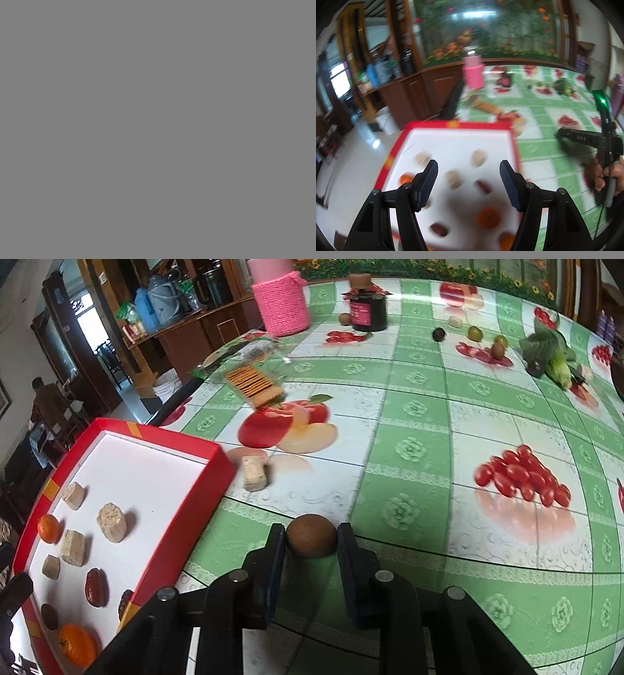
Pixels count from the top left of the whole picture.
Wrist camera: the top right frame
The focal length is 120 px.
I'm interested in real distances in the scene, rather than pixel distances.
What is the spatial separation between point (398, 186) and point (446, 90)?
1.314 m

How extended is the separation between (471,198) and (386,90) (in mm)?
1525

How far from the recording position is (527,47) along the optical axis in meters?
1.012

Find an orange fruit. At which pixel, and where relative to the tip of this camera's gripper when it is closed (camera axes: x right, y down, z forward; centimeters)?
[488, 217], offset (2.7, 8.3, -0.2)

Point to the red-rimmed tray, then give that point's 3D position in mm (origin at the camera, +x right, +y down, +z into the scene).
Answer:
[455,124], at (-34, -13, 283)

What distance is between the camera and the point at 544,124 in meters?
0.285

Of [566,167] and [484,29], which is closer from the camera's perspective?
[566,167]

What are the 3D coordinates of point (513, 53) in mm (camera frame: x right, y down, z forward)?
(502, -863, 1061)

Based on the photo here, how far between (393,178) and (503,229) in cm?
23.0

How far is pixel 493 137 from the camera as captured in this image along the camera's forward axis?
269mm

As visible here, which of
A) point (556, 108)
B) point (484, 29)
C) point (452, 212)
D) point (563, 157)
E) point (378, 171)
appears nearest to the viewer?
point (452, 212)

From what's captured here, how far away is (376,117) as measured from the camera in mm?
1378

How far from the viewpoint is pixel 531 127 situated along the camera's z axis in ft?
0.938

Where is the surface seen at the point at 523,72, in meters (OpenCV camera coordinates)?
(0.297, -0.316, 0.541)

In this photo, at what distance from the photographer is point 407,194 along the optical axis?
62mm

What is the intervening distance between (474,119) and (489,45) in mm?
1176

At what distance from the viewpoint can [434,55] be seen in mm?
1119

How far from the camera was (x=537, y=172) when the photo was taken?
0.638ft

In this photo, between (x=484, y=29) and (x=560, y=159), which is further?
(x=484, y=29)

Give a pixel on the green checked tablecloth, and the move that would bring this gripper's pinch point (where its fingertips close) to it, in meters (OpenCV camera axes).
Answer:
(547, 150), offset (0.179, 0.012, 0.095)
